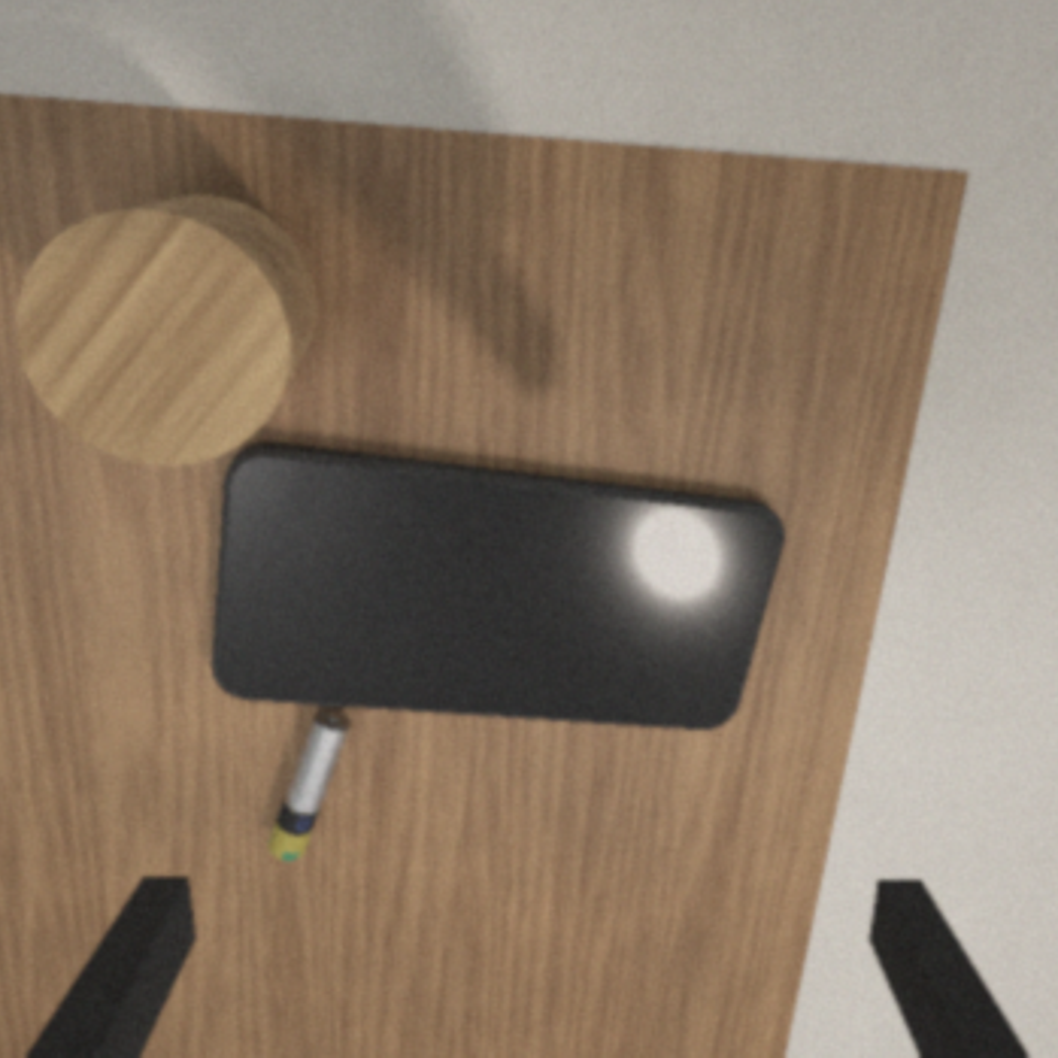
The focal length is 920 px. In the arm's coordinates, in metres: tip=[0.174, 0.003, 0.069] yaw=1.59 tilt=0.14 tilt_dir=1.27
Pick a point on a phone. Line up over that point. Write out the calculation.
Phone: pixel (486, 589)
Spot straight below the gripper: (487, 609)
Gap right in the picture ≈ 0.000 m
Gap up in the picture ≈ 0.005 m
Picture right, in the arm's axes = (cos(yaw), sin(yaw)) = (cos(1.59), sin(1.59)) = (-0.019, 1.000)
Picture up, in the arm's axes = (-sin(yaw), cos(yaw)) = (-1.000, -0.019)
Move = gap right × picture right + gap up × picture up = 0.000 × (-0.019, 1.000) + 0.005 × (-1.000, -0.019) = (-0.005, 0.000) m
Goal = tip + move = (0.174, 0.003) + (-0.005, 0.000) = (0.169, 0.003) m
Length of the move = √((-0.005)² + 0.000²) = 0.005 m
Lined up before moving (within 0.02 m)? 0.005 < 0.02, so yes
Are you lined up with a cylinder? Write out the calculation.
Cylinder: pixel (168, 325)
Spot straight below the gripper: (487, 609)
Gap right in the picture ≈ -0.059 m
Gap up in the picture ≈ 0.082 m
Picture right, in the arm's axes = (cos(yaw), sin(yaw)) = (cos(1.59), sin(1.59)) = (-0.019, 1.000)
Picture up, in the arm's axes = (-sin(yaw), cos(yaw)) = (-1.000, -0.019)
Move = gap right × picture right + gap up × picture up = -0.059 × (-0.019, 1.000) + 0.082 × (-1.000, -0.019) = (-0.081, -0.061) m
Goal = tip + move = (0.174, 0.003) + (-0.081, -0.061) = (0.093, -0.058) m
Length of the move = √((-0.081)² + (-0.061)²) = 0.101 m
Lined up (within 0.02 m)? 0.101 ≥ 0.02, so no
